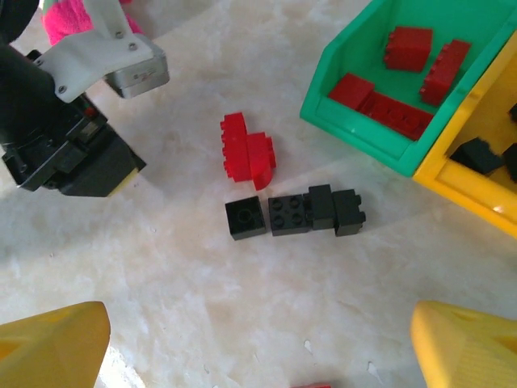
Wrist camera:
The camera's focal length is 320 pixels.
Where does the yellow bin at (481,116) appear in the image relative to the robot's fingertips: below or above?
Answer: Above.
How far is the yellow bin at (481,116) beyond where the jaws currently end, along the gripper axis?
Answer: 25.1cm.
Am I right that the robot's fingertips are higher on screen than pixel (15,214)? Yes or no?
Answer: No.
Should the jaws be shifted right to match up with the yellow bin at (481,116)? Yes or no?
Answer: Yes.
